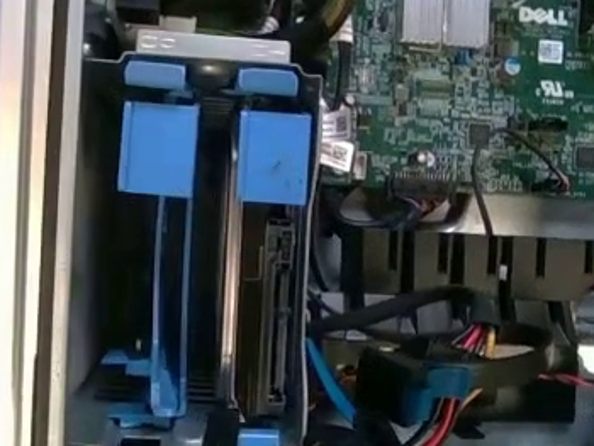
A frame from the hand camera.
From the spot at column 24, row 126 to the disk at column 275, row 270 it is 8 in.
In the comparison between the spot at column 51, row 204 and the drive cage at column 90, row 323, the closer to the camera is the spot at column 51, row 204.
The disk at column 275, row 270 has a depth from the camera of 8 in.
The spot at column 430, row 202 appears at a camera distance of 14 in.
